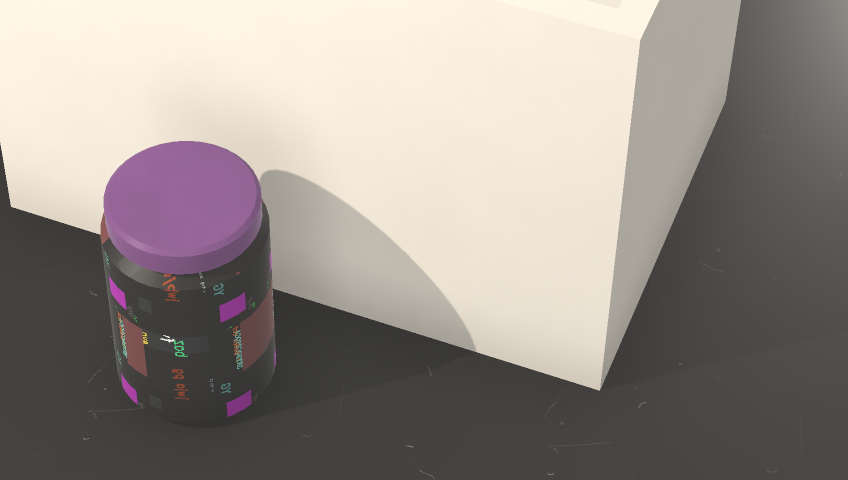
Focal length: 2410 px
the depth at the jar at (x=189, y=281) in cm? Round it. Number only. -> 100
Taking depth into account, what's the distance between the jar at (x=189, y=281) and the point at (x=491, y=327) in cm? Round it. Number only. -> 16
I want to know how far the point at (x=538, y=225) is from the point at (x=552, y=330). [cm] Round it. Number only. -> 7
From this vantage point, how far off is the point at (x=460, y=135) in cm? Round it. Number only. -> 101
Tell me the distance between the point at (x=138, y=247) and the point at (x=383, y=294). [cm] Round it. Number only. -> 15
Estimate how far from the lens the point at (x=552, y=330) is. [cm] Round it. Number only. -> 108
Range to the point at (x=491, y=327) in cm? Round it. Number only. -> 109
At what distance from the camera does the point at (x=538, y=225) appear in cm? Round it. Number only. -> 103
